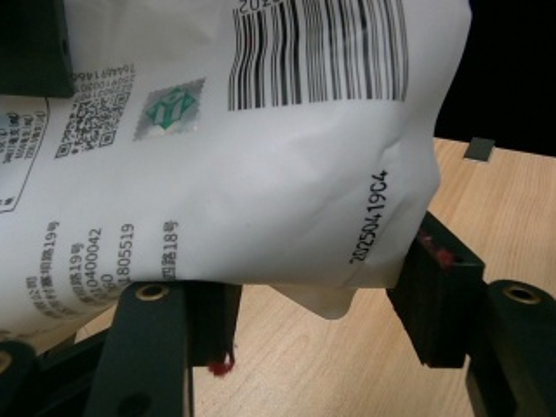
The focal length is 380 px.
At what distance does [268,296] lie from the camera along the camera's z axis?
0.232 m

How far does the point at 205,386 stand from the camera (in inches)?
7.32

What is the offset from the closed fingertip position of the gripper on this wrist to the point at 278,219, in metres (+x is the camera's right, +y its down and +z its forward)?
(-0.009, -0.006, -0.053)

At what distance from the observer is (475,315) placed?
0.232 feet

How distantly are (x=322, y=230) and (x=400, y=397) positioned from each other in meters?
0.148

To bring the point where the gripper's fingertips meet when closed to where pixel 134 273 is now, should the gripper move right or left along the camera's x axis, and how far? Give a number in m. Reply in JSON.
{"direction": "left", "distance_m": 0.035}

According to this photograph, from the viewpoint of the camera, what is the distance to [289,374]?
188 millimetres

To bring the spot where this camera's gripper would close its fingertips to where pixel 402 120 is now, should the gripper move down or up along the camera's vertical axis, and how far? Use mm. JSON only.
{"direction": "up", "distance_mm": 22}

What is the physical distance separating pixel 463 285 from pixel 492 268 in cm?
19.5

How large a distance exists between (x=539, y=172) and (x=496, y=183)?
0.143 ft

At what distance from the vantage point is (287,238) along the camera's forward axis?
6.2 cm

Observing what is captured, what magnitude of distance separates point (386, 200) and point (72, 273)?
5.9cm

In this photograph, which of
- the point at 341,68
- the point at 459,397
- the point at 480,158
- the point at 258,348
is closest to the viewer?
the point at 341,68

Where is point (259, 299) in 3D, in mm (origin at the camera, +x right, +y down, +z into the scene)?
(-11, 55, 229)

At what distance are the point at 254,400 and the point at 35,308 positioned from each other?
132 millimetres

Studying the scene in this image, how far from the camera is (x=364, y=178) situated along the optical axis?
0.062 meters

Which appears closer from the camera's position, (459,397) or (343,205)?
(343,205)

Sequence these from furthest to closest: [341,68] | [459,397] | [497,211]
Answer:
[497,211] → [459,397] → [341,68]

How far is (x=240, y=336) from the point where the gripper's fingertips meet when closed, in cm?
11.8

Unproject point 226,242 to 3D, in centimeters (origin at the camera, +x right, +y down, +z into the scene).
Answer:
(-0.8, 0.6, 6.2)

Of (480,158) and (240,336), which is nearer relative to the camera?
(240,336)

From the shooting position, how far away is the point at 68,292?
0.234 feet

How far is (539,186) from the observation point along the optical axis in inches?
11.84

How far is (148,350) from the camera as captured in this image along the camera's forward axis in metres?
0.051

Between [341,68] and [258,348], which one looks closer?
[341,68]

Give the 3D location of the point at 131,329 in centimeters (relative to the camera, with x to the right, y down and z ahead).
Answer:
(-2.2, 1.8, 5.5)

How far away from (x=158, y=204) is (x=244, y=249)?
0.018 meters
